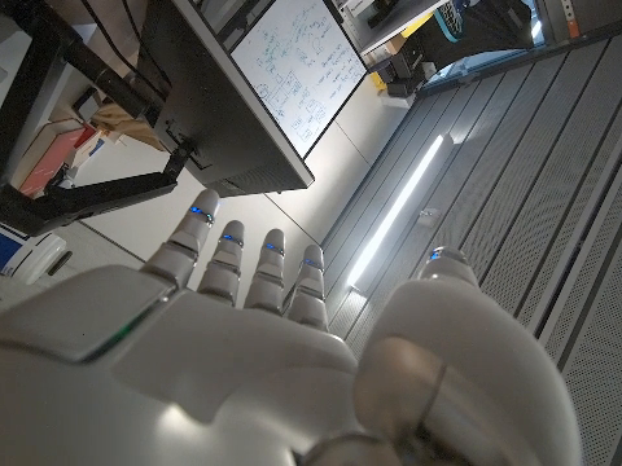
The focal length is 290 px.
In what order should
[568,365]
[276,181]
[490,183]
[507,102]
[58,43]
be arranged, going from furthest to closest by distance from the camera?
[507,102] → [490,183] → [568,365] → [276,181] → [58,43]

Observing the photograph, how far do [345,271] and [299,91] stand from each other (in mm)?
1236

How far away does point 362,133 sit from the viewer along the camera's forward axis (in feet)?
8.583

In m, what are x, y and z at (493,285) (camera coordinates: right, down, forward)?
(0.855, 0.229, 1.312)

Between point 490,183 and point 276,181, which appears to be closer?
point 276,181

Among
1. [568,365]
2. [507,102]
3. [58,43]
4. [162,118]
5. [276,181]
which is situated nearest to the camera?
[58,43]

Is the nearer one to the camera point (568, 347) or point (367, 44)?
point (568, 347)

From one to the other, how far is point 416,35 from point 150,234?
2.350 metres

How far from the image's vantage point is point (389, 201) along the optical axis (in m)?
2.232

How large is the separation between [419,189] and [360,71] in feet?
3.240

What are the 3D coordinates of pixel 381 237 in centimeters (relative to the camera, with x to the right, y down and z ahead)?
(46.3, 2.9, 185.8)

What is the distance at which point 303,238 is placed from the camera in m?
2.491

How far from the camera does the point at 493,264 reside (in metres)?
1.365

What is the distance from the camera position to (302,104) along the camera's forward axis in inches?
81.10

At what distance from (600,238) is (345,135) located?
185.4 cm

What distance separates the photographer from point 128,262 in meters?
1.770

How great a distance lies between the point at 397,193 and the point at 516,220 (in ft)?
3.017

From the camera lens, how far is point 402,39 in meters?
2.081

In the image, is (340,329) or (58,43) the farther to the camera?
(340,329)

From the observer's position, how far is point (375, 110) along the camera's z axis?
264.8cm

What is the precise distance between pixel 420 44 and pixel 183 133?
224.1 centimetres

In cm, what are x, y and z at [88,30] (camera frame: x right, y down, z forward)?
(-47.7, -40.2, 64.4)

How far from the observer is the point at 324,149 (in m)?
2.466
